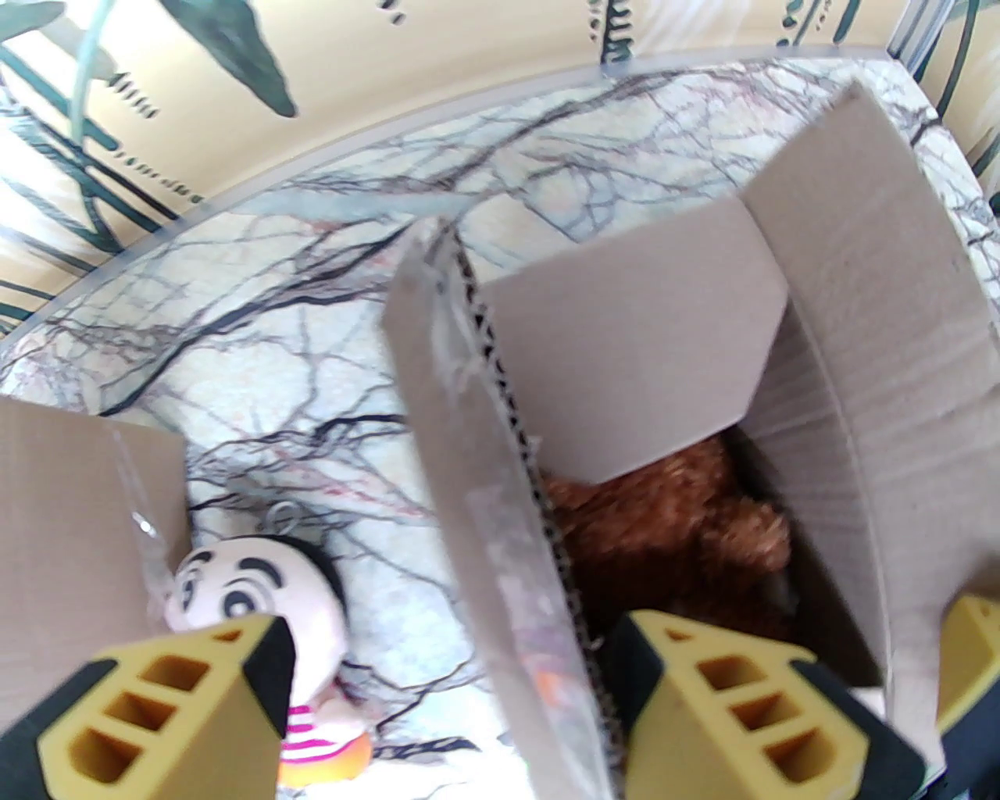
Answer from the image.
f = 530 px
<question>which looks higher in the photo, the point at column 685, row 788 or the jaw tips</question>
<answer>the jaw tips</answer>
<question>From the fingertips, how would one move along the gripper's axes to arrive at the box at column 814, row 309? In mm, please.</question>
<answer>right: 118, up: 44 and forward: 59</answer>
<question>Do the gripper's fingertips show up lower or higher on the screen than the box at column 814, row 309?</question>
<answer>lower</answer>
